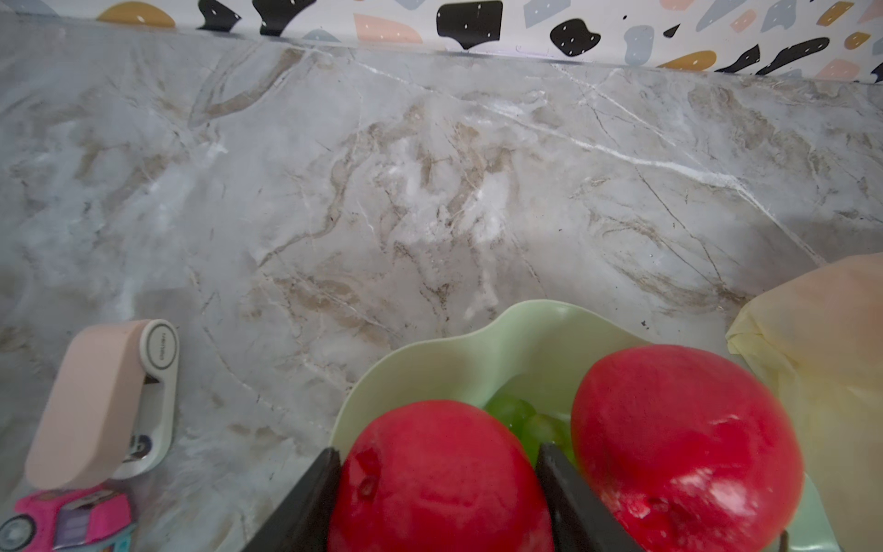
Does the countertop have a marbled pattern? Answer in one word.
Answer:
Yes
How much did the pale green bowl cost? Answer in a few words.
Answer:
Can't tell from the photo.
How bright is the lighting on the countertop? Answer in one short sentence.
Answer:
The lighting on the countertop is soft and somewhat dim.
